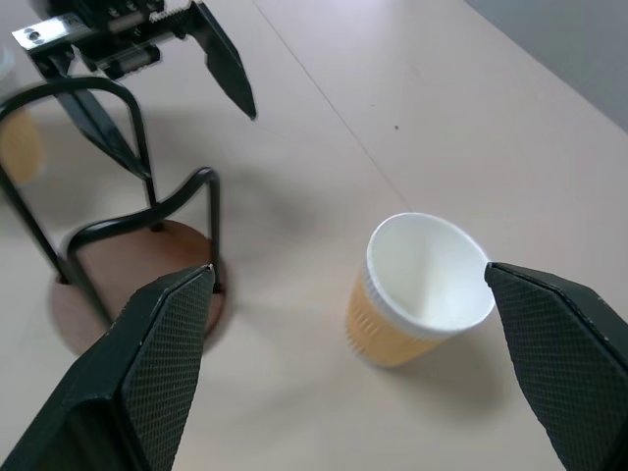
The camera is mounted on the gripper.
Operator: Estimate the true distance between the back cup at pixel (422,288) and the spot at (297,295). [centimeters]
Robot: Roughly 8.7 cm in a straight line.
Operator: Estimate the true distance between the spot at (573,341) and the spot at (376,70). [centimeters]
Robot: Roughly 47.7 cm in a straight line.
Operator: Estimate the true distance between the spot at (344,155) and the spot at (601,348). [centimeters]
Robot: Roughly 33.1 cm in a straight line.
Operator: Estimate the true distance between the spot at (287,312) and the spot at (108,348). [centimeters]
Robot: Roughly 21.1 cm in a straight line.
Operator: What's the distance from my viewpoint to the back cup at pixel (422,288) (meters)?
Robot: 0.258 m from the camera.
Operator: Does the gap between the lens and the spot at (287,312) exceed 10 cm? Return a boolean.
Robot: True
